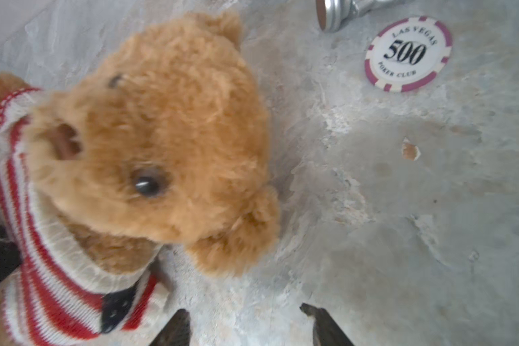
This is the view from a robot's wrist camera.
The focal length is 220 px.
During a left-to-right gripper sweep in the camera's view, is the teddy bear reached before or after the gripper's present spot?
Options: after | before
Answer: before
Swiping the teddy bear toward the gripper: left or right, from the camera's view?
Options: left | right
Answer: right
